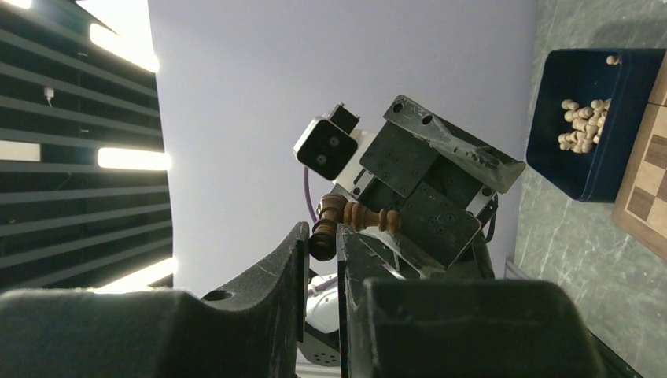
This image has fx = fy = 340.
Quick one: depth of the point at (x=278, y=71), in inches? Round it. about 31in
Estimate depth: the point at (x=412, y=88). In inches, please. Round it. about 30in
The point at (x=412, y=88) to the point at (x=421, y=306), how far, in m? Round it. about 0.77m
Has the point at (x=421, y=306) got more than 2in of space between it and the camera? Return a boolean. false
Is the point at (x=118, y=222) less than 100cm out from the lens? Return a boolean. false
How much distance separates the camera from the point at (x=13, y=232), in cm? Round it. about 175cm
